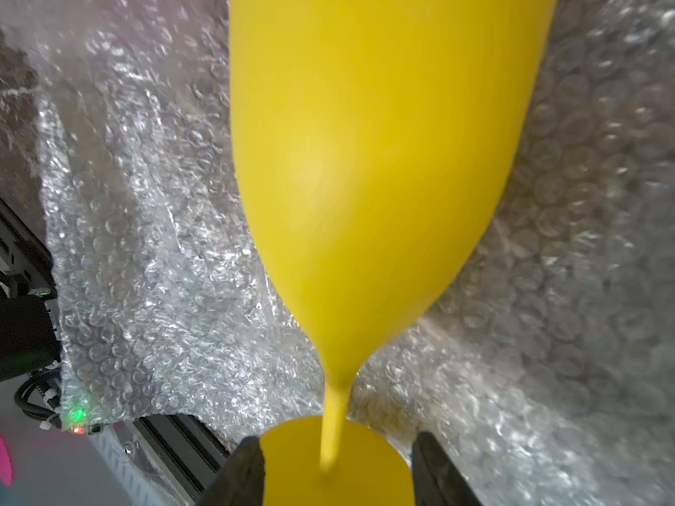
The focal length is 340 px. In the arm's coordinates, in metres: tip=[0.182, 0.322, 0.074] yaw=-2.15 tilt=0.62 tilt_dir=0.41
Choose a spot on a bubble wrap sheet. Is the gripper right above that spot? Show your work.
Bubble wrap sheet: pixel (610, 371)
Spot straight below the gripper: (413, 364)
Gap right in the picture ≈ 0.068 m
Gap up in the picture ≈ 0.013 m (as if seen from straight overhead; perspective puts the point's pixel below the landing spot)
Picture right, in the arm's axes = (cos(yaw), sin(yaw)) = (cos(-2.15), sin(-2.15)) = (-0.547, -0.837)
Picture up, in the arm's axes = (-sin(yaw), cos(yaw)) = (0.837, -0.547)
Move = gap right × picture right + gap up × picture up = 0.068 × (-0.547, -0.837) + 0.013 × (0.837, -0.547) = (-0.026, -0.064) m
New position = tip + move = (0.182, 0.322) + (-0.026, -0.064) = (0.156, 0.258) m
Distance to move = √((-0.026)² + (-0.064)²) = 0.069 m
Lined up (within 0.02 m)? 0.069 ≥ 0.02, so no
